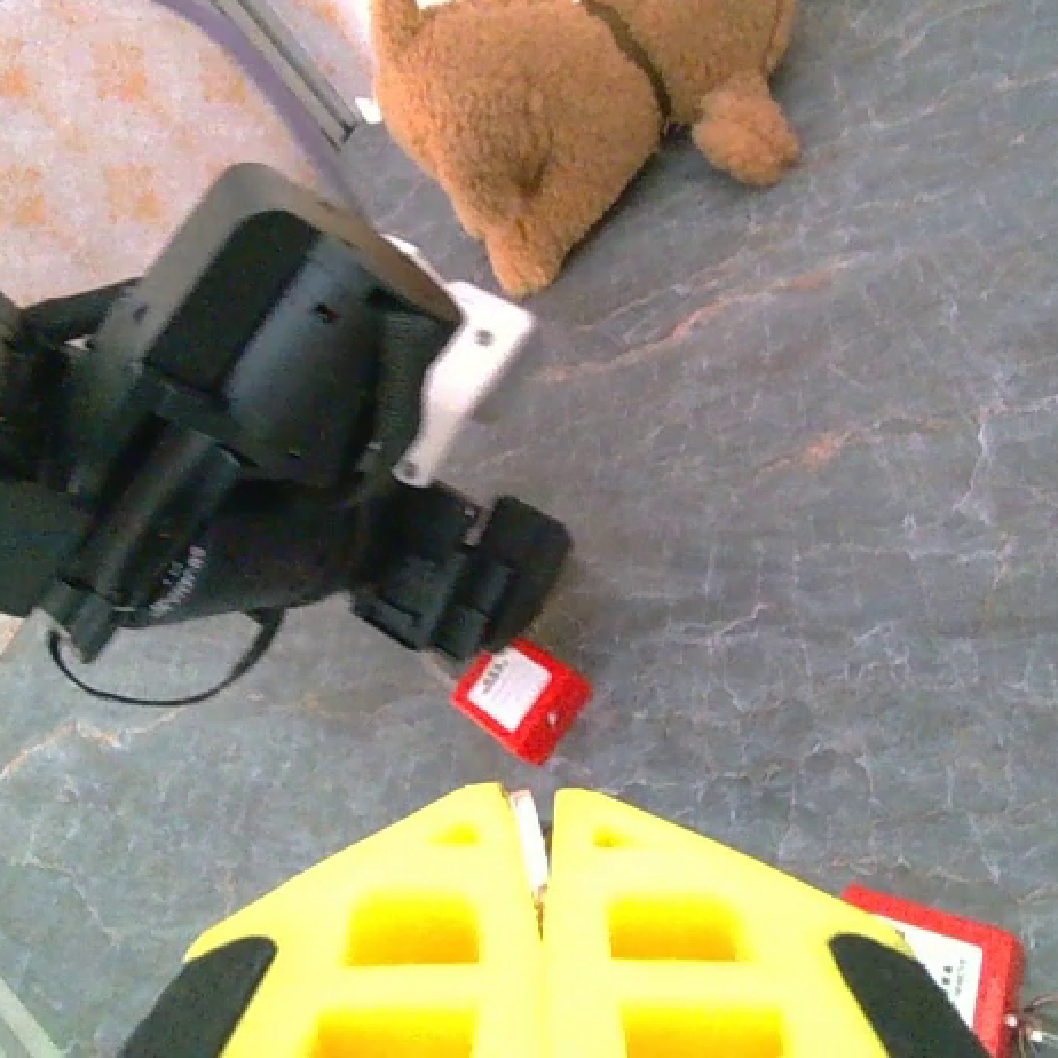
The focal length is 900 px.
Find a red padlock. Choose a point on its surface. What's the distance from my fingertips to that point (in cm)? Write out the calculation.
Where the fingertips would meet: at (550, 837), depth: about 9.3 cm
Red padlock: at (520, 692), depth: about 35.0 cm
Ahead = object depth - fingertip depth = 35.0 - 9.3 = 25.7 cm
Right of the fingertips: about -1.1 cm
Down from the fingertips: about 4.0 cm
Total distance = sqrt(ahead^2 + right^2 + down^2) = sqrt(25.7^2 + (-1.1)^2 + 4.0^2) = 26.0 cm
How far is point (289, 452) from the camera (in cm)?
23.5
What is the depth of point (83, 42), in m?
0.70
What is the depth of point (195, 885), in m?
0.42
